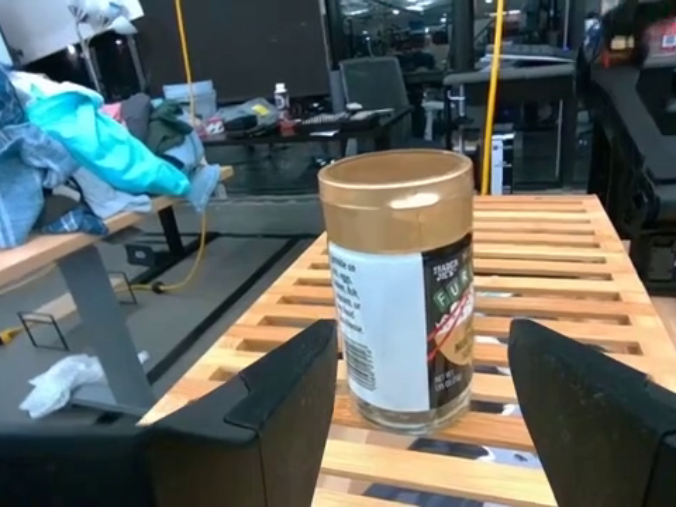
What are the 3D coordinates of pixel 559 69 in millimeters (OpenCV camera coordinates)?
(434, -359, 857)

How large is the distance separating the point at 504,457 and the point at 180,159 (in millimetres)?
1156

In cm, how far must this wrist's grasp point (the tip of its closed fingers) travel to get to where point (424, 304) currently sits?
5.9

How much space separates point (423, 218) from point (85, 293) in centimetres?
144.6

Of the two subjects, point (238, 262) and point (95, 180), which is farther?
point (238, 262)

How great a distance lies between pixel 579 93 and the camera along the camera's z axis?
27.17 inches

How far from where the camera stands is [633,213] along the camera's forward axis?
538 millimetres

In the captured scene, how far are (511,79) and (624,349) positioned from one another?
80.5cm

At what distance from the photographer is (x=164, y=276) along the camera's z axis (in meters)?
2.564

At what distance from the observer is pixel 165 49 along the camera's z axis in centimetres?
316.0

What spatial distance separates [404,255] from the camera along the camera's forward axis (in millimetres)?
157

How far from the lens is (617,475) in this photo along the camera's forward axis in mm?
59

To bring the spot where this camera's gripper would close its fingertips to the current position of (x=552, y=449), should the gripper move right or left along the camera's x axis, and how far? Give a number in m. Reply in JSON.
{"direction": "right", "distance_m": 0.020}

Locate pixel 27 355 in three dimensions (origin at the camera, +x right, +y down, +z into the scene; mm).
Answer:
(-1316, 435, 2019)

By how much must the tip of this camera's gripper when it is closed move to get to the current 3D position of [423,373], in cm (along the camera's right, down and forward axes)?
(1.6, 2.8, 7.0)

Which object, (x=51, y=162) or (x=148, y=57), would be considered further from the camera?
(x=148, y=57)

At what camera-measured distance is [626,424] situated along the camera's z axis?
0.188 feet

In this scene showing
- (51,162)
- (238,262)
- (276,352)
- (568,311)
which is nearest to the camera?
(276,352)

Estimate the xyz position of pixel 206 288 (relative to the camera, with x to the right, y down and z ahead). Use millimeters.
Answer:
(-661, 176, 2362)

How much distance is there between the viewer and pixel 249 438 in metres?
0.055

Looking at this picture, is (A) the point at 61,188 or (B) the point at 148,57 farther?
(B) the point at 148,57

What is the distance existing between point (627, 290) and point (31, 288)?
10.190 ft

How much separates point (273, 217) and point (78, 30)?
5.907 feet

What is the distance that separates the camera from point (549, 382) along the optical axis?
77mm

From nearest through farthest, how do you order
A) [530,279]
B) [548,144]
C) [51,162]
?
[530,279] → [51,162] → [548,144]

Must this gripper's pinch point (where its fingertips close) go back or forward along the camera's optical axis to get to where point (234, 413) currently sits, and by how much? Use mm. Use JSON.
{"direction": "back", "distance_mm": 47}

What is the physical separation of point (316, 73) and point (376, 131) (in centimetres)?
130.7
